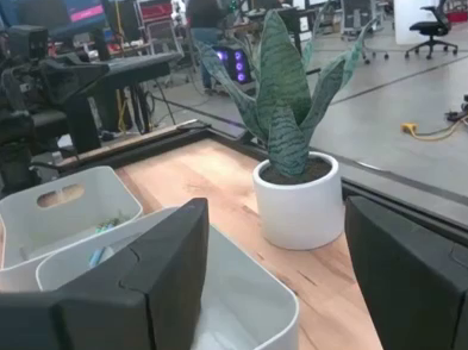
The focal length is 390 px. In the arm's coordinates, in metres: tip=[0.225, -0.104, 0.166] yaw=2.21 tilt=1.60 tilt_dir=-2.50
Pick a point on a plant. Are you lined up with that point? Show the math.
Plant: pixel (281, 116)
Going straight down, the gripper lands: below the image
Gap right in the image ≈ 0.024 m
Gap up in the image ≈ 0.257 m
Image right, in the arm's axes = (cos(yaw), sin(yaw)) = (cos(2.21), sin(2.21)) = (-0.597, 0.803)
Image up, in the arm's axes = (-sin(yaw), cos(yaw)) = (-0.803, -0.597)
Move = gap right × image right + gap up × image up = 0.024 × (-0.597, 0.803) + 0.257 × (-0.803, -0.597) = (-0.221, -0.134) m
New position = tip + move = (0.225, -0.104) + (-0.221, -0.134) = (0.004, -0.238) m
Distance to move = √((-0.221)² + (-0.134)²) = 0.258 m
Lined up (within 0.02 m)? 0.258 ≥ 0.02, so no
